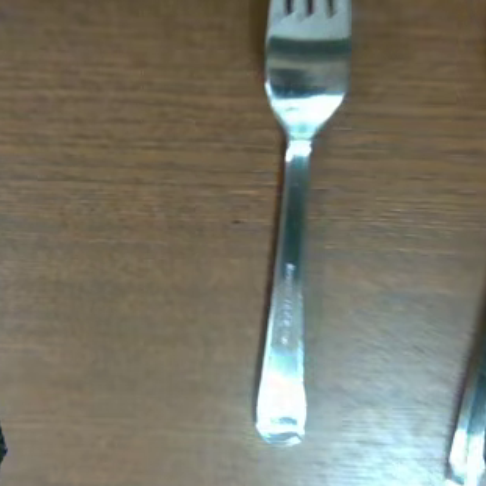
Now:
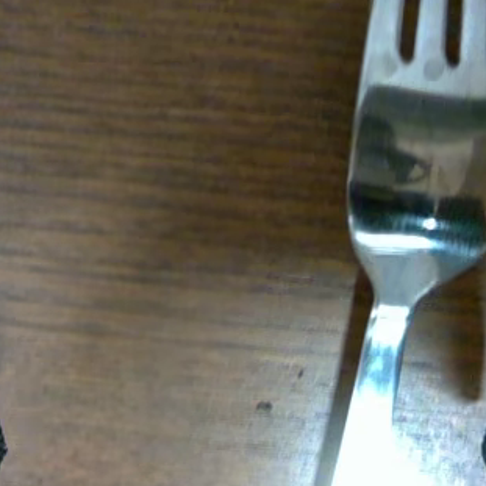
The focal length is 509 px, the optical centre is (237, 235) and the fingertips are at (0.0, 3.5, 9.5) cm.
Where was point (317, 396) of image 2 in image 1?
[265, 214]
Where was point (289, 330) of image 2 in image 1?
[246, 173]
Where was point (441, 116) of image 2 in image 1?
[310, 44]
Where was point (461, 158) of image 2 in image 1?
[321, 64]
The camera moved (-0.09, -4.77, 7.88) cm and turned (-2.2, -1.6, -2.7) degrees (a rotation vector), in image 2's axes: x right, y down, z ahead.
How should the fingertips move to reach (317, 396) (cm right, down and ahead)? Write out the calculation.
In image 1: (265, 214)
Lens distortion: small
Corrected for the turn = (265, 214) rotated by (2.2, 1.6, 2.7) degrees = (281, 196)
Parallax in y = 196 − 396 = -200 px
Pixels from centre = 196 − 235 = -39 px
Depth = (focal length × move down − pixels from centre × move ahead) ÷ parallax = (509 × (-4.77) − (-39) × 7.88) ÷ (-200) = (-2427.93 − (-307.32)) ÷ (-200) = -2120.61 ÷ (-200) = 10.6 cm
Right of the camera = (x − centre x) × depth ÷ focal length = (317 − 237) × 10.6 ÷ 509 = 1.7 cm
Down from the camera = (y − centre y) × depth ÷ focal length = (396 − 235) × 10.6 ÷ 509 = 3.4 cm
From the fingertips = (right, down, depth) − fingertips = (1.7, 3.4, 10.6) − (0.0, 3.5, 9.5) = (1.7, -0.1, 1.1) cm
Between the fingers? maybe
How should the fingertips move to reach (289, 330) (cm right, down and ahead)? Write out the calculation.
In image 1: (246, 173)
Lens distortion: small
Corrected for the turn = (246, 173) rotated by (2.2, 1.6, 2.7) degrees = (264, 154)
Parallax in y = 154 − 330 = -176 px
Pixels from centre = 154 − 235 = -81 px
Depth = (focal length × move down − pixels from centre × move ahead) ÷ parallax = (509 × (-4.77) − (-81) × 7.88) ÷ (-176) = (-2427.93 − (-638.28)) ÷ (-176) = -1789.65 ÷ (-176) = 10.2 cm
Right of the camera = (x − centre x) × depth ÷ focal length = (289 − 237) × 10.2 ÷ 509 = 1.0 cm
Down from the camera = (y − centre y) × depth ÷ focal length = (330 − 235) × 10.2 ÷ 509 = 1.9 cm
From the fingertips = (right, down, depth) − fingertips = (1.0, 1.9, 10.2) − (0.0, 3.5, 9.5) = (1.0, -1.6, 0.7) cm
Between the fingers? maybe
